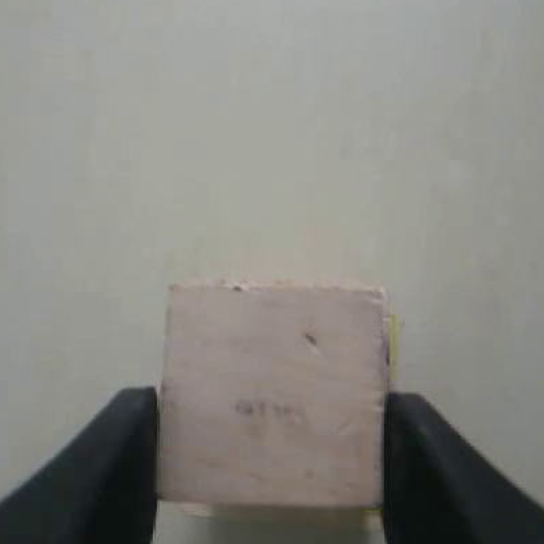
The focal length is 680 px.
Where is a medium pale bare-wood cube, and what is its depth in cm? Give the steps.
Position in the image: (277, 371)
Endpoints: (161, 391), (383, 398)
Size in the image = sqrt((383 - 161)**2 + (398 - 391)**2) = 222 px
Real size ~ 4.0 cm
Distance = focal length * real size / size in the image = 680 * 4.0 / 222 = 12.3 cm
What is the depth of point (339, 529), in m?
0.075
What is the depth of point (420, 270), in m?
0.352
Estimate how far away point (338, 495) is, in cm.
8.3
